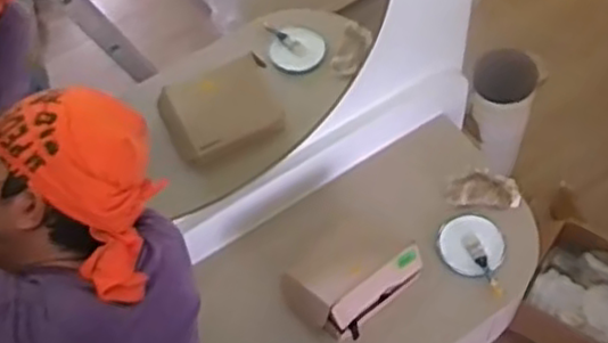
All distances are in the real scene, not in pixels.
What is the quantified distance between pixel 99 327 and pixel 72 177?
20.4 centimetres

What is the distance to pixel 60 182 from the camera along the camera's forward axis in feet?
3.343

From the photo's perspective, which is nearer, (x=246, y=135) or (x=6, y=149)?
(x=6, y=149)

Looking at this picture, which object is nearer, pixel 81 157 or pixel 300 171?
pixel 81 157

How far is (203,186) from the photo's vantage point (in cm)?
209.2

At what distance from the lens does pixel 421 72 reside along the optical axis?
1.926 metres

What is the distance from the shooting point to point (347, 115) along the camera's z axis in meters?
1.884

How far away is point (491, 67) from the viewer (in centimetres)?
239.3

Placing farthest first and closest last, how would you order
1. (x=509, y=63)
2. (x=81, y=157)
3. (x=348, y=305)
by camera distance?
(x=509, y=63) > (x=348, y=305) > (x=81, y=157)

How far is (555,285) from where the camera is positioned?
267.1 cm

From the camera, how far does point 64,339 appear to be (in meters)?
1.009

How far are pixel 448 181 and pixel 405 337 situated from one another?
41.0 centimetres

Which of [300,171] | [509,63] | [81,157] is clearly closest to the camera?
[81,157]

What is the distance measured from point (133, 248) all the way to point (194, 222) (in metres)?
0.844

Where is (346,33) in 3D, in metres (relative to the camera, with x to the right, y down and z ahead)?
(0.125, -0.396, 2.270)

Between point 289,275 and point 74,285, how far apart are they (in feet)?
2.691

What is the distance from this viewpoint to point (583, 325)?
263.4 centimetres

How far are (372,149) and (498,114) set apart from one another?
2.337 feet

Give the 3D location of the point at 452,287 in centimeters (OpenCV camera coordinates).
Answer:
(35.7, 28.0, 184.5)

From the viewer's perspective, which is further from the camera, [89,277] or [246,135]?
[246,135]

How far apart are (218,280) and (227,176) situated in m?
0.328

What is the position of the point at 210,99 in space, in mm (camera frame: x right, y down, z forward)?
(-240, -183, 2031)

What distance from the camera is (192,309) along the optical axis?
1.218m
